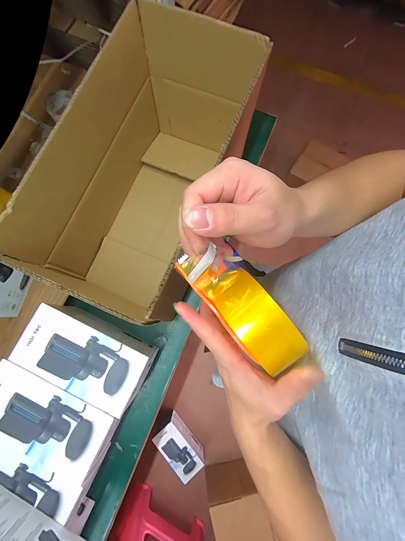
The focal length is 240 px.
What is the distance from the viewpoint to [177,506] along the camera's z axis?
1167 millimetres

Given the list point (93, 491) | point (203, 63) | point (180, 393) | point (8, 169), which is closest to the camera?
point (203, 63)

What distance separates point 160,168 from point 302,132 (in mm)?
1498

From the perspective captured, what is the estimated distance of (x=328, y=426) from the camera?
0.707ft

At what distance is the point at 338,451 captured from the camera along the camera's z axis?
198 mm

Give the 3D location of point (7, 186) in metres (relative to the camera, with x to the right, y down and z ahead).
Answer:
(-0.515, -0.221, 0.606)

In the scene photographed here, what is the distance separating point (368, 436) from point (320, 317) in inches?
4.33

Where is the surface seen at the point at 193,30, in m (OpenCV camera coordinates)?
(-0.018, -0.417, 0.418)

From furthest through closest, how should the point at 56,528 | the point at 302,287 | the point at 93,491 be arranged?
the point at 93,491
the point at 56,528
the point at 302,287

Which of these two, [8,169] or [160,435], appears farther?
[160,435]

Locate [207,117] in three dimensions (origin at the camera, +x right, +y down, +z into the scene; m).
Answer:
(0.009, -0.372, 0.582)

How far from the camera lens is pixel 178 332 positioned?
1.934ft

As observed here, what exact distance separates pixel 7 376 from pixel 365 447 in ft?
1.728

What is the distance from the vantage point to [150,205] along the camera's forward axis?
0.633 meters

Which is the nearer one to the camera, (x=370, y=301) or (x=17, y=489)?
(x=370, y=301)

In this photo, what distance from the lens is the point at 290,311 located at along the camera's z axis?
0.292 m

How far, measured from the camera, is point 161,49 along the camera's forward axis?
46.7cm

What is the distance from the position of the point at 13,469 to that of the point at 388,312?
0.586 meters

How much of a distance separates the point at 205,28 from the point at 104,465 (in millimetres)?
884

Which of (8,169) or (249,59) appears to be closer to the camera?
(249,59)

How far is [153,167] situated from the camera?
641 millimetres

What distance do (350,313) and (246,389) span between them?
0.406 feet

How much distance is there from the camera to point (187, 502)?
1.199 m
